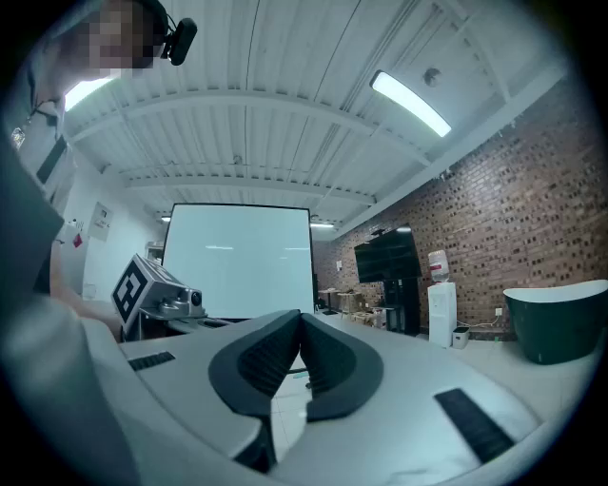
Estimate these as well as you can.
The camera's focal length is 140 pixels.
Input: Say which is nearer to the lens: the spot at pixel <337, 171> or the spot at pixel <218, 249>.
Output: The spot at pixel <218, 249>.
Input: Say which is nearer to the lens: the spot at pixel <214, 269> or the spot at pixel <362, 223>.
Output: The spot at pixel <214, 269>.
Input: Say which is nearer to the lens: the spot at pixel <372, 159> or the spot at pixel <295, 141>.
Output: The spot at pixel <295, 141>.
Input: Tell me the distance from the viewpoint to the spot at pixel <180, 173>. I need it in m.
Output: Approximately 1.96 m.
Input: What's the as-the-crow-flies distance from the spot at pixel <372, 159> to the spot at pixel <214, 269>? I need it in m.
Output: Approximately 2.58 m.
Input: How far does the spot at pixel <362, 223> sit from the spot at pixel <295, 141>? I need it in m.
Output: Approximately 2.58 m.
